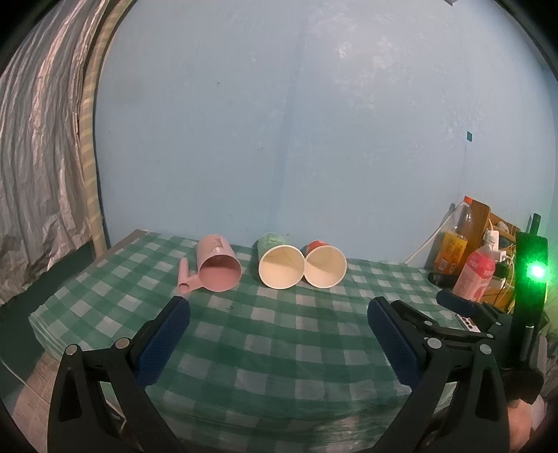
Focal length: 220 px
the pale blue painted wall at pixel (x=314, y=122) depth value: 42.8 cm
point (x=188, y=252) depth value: 45.3 cm
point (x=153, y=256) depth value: 39.8 cm
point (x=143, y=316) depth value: 25.0 cm
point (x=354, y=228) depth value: 53.0 cm
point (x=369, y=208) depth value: 51.0 cm
